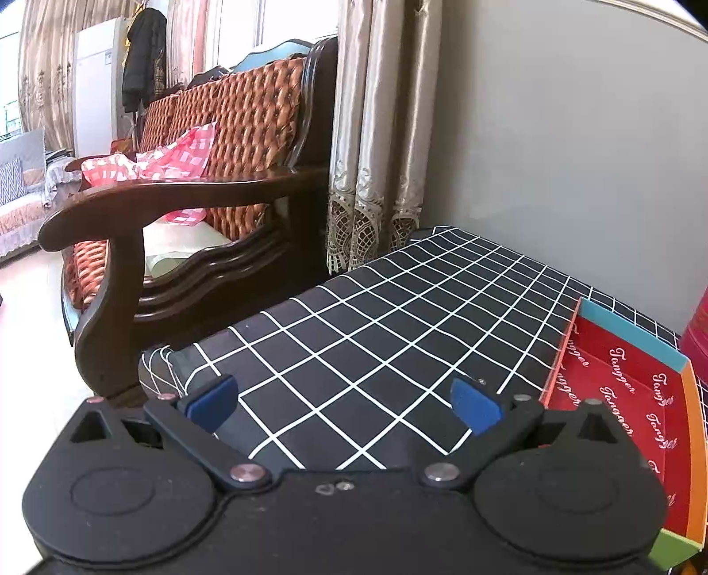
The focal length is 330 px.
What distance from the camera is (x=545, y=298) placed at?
0.389 meters

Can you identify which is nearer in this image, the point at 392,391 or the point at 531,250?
the point at 392,391

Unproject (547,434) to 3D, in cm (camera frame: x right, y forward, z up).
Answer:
(5.8, 7.7, -3.9)

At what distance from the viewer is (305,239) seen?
0.707 meters

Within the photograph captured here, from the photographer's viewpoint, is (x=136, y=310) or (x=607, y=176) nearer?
(x=607, y=176)

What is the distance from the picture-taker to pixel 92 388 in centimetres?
47.1

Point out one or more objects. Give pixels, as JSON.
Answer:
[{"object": "box", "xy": [629, 398]}, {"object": "wooden sofa", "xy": [186, 208]}]

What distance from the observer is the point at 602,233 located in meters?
0.418

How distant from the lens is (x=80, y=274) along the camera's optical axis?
555mm

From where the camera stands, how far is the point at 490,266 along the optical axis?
1.497ft

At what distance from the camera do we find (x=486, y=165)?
1.739ft

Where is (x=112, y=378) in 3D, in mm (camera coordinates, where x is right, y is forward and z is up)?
(-440, 494, -146)

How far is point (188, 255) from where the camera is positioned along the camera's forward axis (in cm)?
61.3

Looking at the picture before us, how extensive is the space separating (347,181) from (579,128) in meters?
0.430

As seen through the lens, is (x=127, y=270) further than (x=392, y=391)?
Yes

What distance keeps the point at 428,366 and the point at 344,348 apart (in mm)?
74

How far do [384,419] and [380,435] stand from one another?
0.047 ft

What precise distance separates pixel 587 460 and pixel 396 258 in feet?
1.340
